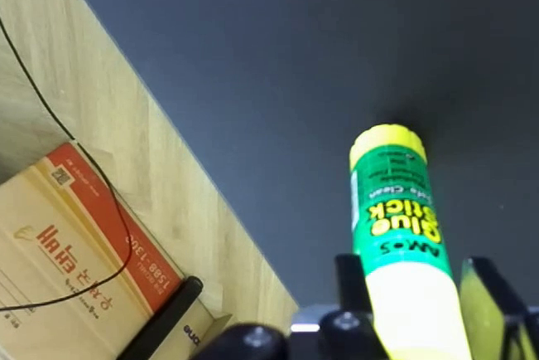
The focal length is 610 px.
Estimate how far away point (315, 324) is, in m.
0.14
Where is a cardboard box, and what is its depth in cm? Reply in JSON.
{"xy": [37, 241], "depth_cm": 117.9}
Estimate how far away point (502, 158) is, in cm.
23.9
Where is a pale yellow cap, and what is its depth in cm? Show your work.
Location: (383, 133)
Endpoints: (350, 149), (421, 140)
Span in the image = √((421 − 350)² + (149 − 140)²) = 72 px
Actual span ≈ 2.8 cm
Depth = focal length × actual span / span in the image = 610 × 2.8 / 72 = 23.7 cm
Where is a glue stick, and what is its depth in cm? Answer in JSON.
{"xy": [398, 240], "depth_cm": 17.9}
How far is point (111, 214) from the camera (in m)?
1.32
